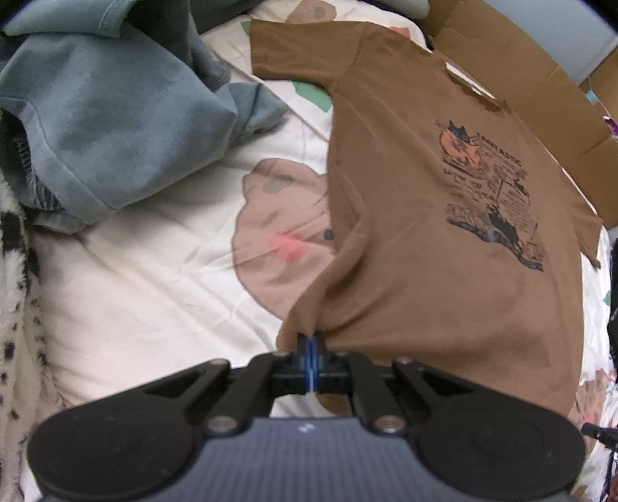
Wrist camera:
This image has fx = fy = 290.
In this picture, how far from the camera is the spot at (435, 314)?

About 0.236 m from the camera.

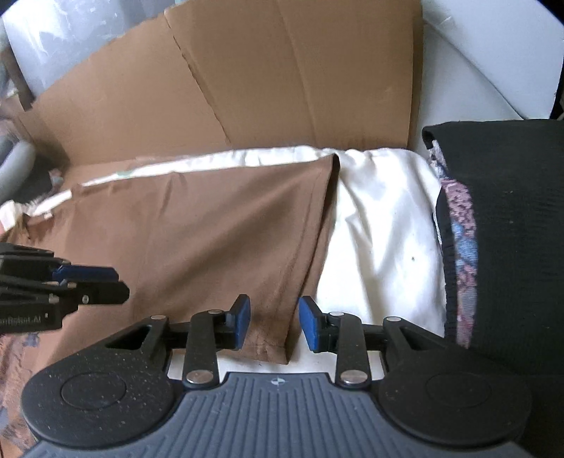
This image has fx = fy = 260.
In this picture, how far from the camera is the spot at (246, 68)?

About 0.233 m from the camera.

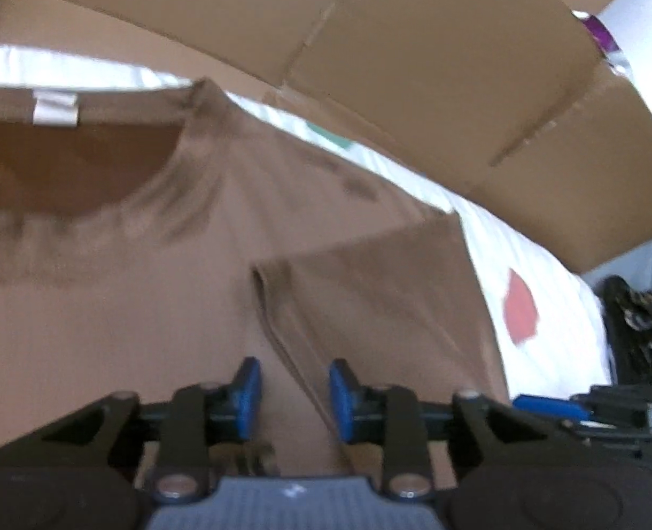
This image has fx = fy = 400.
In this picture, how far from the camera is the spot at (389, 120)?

About 0.360 m from the camera.

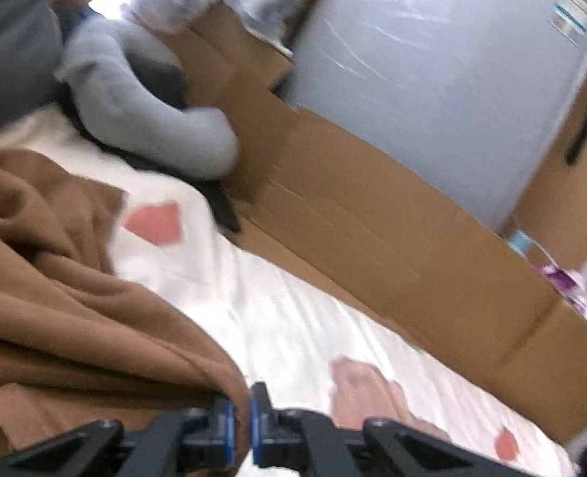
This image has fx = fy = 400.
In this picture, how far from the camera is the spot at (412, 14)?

About 0.555 m from the camera.

